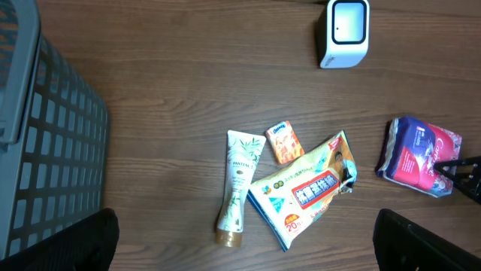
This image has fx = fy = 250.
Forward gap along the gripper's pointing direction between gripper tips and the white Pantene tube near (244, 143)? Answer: Approx. 355 mm
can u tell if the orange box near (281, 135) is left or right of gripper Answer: Right
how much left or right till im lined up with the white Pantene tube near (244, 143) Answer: 6 mm right
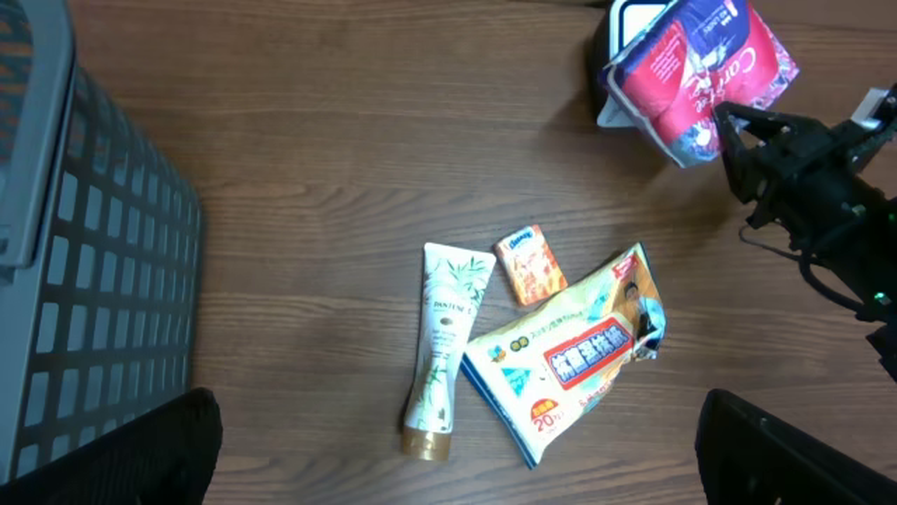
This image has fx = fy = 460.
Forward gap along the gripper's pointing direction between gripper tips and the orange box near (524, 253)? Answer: Approx. 364 mm
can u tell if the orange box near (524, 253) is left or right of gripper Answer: Right
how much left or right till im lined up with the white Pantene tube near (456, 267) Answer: 6 mm right
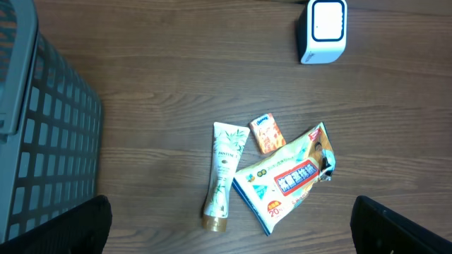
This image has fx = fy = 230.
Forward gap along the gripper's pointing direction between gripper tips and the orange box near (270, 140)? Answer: Approx. 351 mm
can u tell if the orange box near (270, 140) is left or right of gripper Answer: Right
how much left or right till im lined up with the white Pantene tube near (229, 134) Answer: 6 mm right
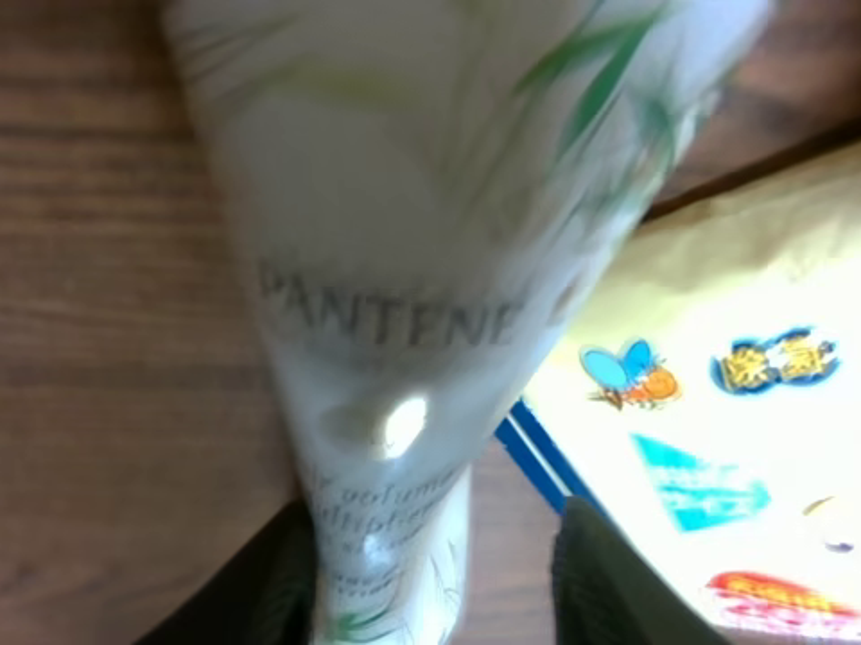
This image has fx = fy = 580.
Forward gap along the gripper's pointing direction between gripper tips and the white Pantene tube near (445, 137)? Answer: Approx. 26 mm
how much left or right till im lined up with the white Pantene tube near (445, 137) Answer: 4 mm right
